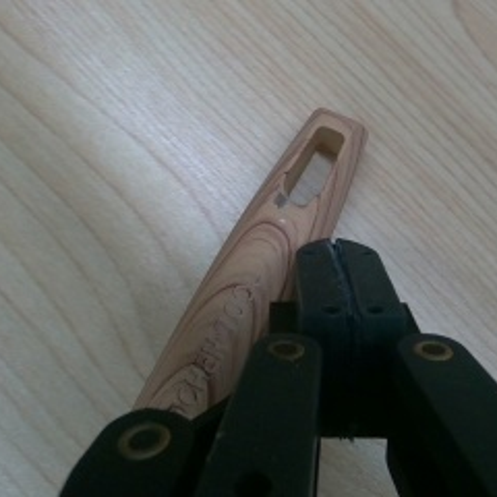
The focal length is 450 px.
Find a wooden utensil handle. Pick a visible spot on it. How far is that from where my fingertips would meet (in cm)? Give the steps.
Where the fingertips would meet: at (330, 274), depth ≈ 11.2 cm
Wooden utensil handle: at (224, 322), depth ≈ 8.6 cm
Forward = object depth − fingertip depth = 8.6 − 11.2 = -2.6 cm
Right of the fingertips ≈ -2.2 cm
Down from the fingertips ≈ 0.8 cm
Straight-line distance = √(forward² + right² + down²) = √((-2.6)² + (-2.2)² + 0.8²) = 3.5 cm
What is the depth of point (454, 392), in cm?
6.1
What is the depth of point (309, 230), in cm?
9.6
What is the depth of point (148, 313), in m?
0.11
